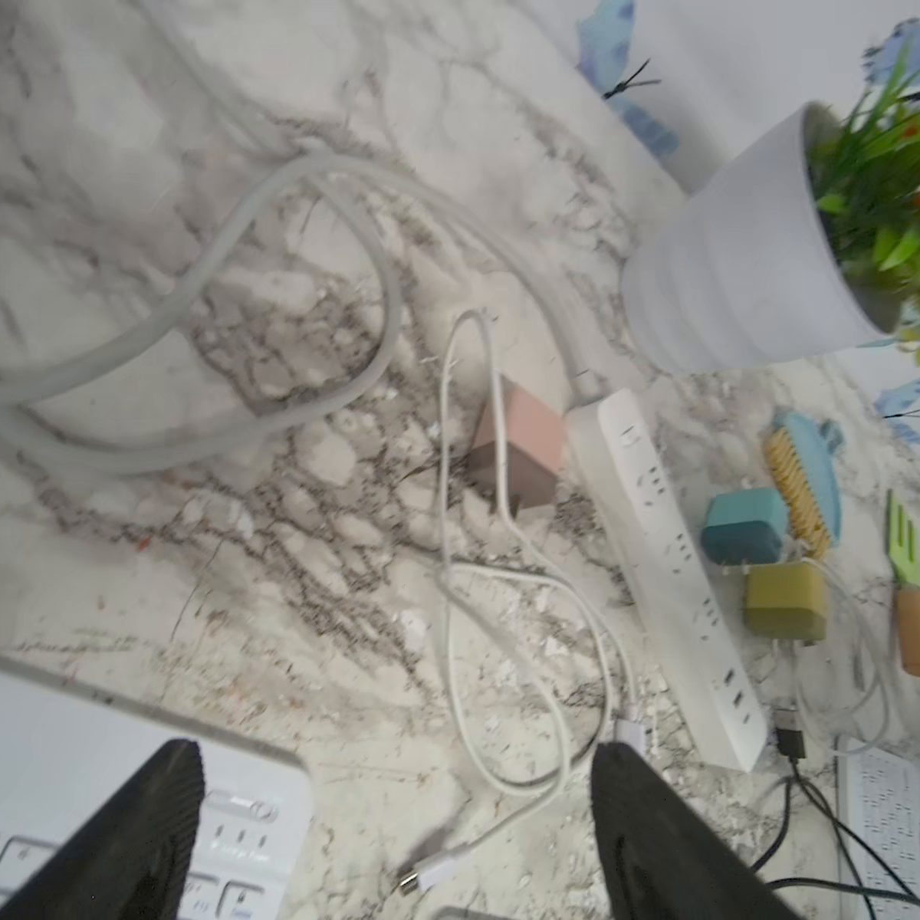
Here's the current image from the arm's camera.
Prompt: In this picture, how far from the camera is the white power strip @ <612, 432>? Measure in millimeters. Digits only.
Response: 285

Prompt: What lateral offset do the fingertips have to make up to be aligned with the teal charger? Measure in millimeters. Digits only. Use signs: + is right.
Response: 233

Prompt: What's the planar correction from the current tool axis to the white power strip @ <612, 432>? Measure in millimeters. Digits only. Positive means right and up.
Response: [122, -24]

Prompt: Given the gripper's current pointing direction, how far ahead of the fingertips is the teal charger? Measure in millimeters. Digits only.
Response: 223

